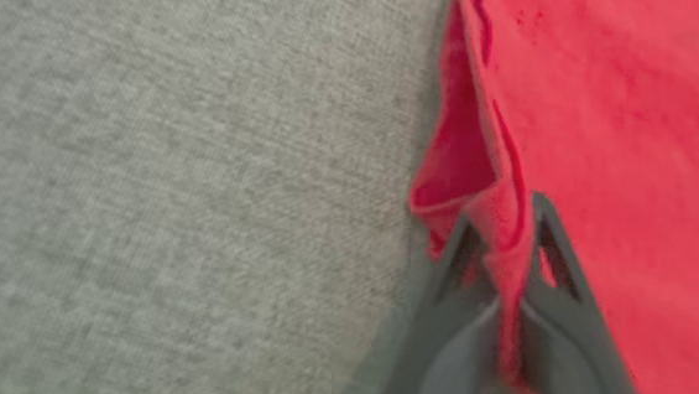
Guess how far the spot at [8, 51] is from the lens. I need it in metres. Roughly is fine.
0.10 m
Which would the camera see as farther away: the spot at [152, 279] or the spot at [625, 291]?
The spot at [625, 291]
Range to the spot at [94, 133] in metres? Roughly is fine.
0.10 m
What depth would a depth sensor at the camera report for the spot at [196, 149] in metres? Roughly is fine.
0.10 m
